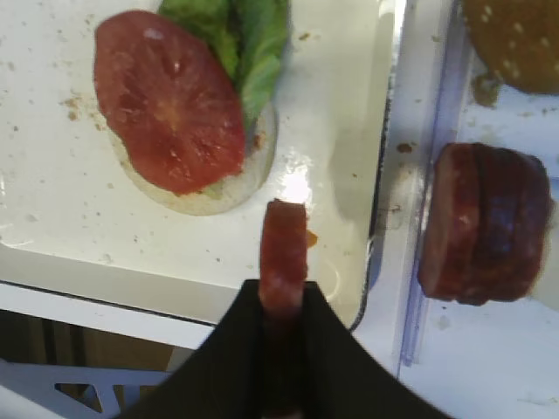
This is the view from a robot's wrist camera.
Operator: Please tell me the depth of the surface at (26,261) as seen from the camera.
(A) 14 centimetres
(B) 4 centimetres
(C) 27 centimetres
(D) 7 centimetres
Robot: C
Operator: Work out how far the surface at (383,308) is from the camera's viewpoint.
(A) 23 centimetres
(B) 8 centimetres
(C) 4 centimetres
(D) 13 centimetres
Robot: A
Operator: Tell me the distance between the camera and the surface at (413,78).
(A) 9 centimetres
(B) 20 centimetres
Robot: B
Operator: Range to the surface at (383,58)?
(A) 39 centimetres
(B) 19 centimetres
Robot: B
